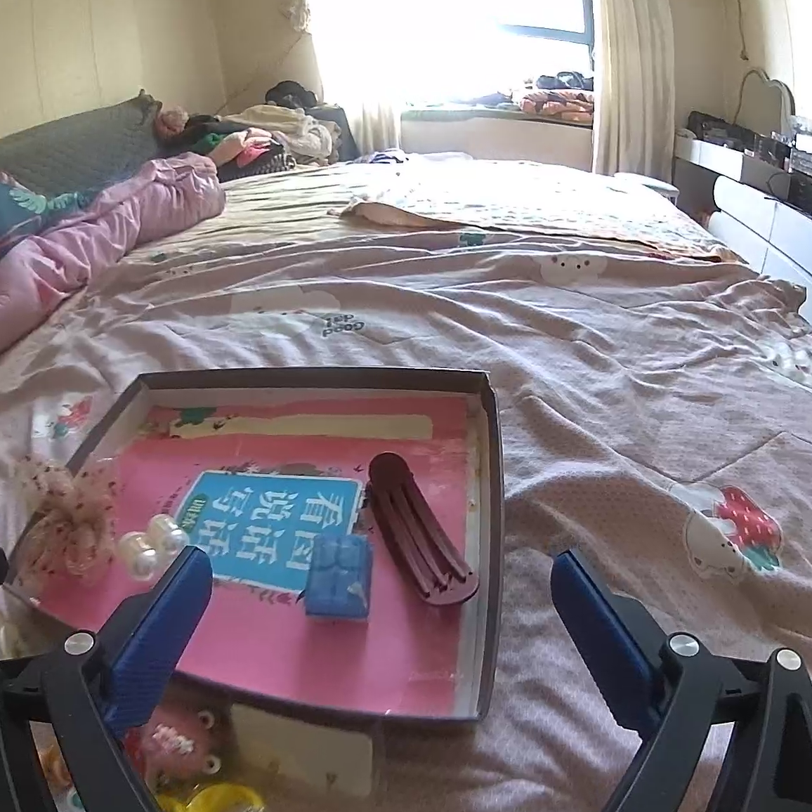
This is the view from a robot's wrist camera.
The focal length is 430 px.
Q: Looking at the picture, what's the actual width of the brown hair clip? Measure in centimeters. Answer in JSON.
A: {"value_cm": 3.2}
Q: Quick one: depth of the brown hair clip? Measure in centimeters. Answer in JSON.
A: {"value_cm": 22.8}
